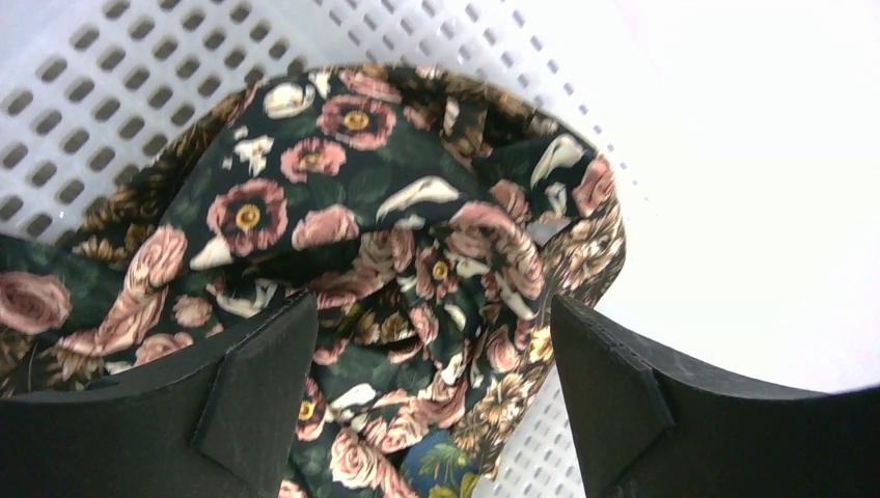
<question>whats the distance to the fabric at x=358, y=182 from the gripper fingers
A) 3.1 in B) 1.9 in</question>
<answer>B</answer>
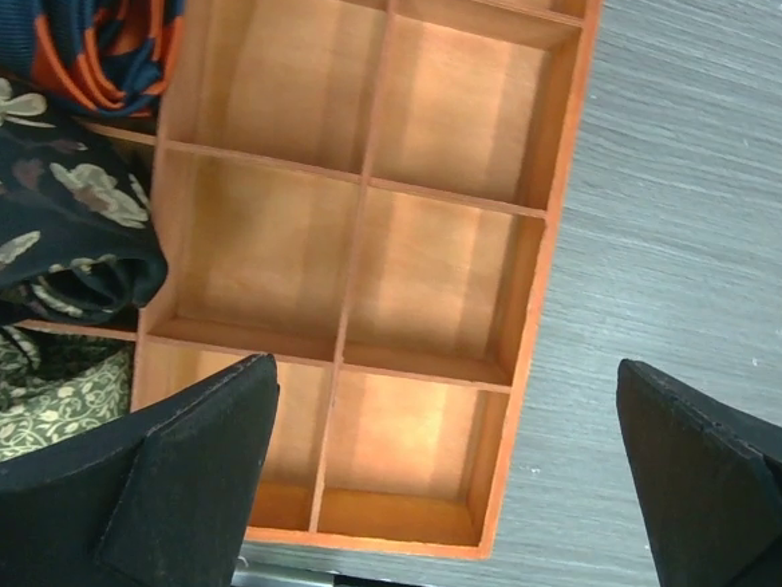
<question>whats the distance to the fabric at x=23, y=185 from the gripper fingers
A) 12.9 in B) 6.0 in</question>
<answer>B</answer>
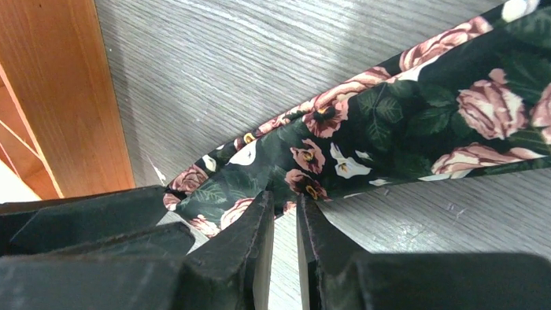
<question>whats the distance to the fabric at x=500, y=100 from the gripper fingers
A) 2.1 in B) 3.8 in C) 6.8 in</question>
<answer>B</answer>
